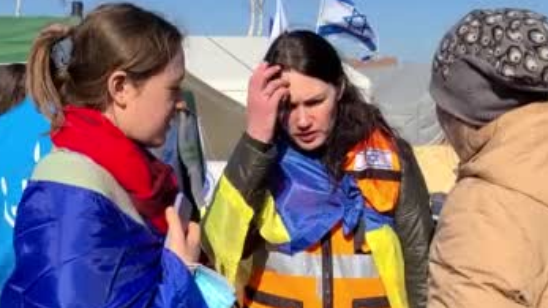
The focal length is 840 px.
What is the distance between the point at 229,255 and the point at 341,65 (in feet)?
2.43

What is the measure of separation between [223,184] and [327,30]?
432 cm

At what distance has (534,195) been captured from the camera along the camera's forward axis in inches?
62.1

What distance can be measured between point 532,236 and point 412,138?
15.3 metres

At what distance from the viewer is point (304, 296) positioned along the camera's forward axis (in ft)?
8.33

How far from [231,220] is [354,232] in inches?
15.3

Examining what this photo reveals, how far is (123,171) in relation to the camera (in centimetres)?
179

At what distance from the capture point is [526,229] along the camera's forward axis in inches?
61.0

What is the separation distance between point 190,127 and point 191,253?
15.2 feet

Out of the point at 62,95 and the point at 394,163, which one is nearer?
the point at 62,95

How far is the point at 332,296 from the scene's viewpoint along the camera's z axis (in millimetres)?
2545

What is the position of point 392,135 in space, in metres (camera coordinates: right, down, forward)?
(0.39, -0.06, 2.78)

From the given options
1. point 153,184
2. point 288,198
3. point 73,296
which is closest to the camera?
point 73,296

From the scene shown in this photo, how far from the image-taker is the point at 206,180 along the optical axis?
7.00 metres

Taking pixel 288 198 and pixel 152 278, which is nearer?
pixel 152 278

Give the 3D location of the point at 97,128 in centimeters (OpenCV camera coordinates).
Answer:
(-38, -5, 180)

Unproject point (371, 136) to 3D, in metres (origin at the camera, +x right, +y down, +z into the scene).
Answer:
(0.31, -0.06, 2.69)

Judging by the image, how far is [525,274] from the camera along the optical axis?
1532mm

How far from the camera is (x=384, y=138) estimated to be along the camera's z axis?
2738 mm

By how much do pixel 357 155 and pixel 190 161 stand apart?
3.89 meters

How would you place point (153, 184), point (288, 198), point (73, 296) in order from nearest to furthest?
point (73, 296)
point (153, 184)
point (288, 198)

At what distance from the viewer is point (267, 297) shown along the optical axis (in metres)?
2.57

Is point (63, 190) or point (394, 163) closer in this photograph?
point (63, 190)
